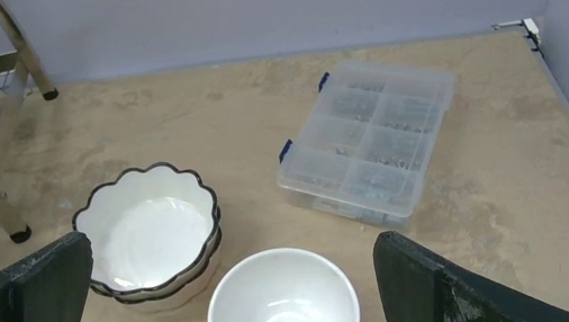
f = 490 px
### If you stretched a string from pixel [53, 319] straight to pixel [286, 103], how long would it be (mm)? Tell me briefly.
From pixel [53, 319] to pixel [286, 103] it is 531 mm.

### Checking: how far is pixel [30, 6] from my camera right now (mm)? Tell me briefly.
The depth of pixel [30, 6] is 667 mm.

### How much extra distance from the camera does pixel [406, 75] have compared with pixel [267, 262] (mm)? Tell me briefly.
Taking pixel [267, 262] as the reference, pixel [406, 75] is farther away by 163 mm.

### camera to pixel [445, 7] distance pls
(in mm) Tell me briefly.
The depth of pixel [445, 7] is 687 mm.

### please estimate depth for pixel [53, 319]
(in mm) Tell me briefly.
Pixel [53, 319] is at a depth of 112 mm.

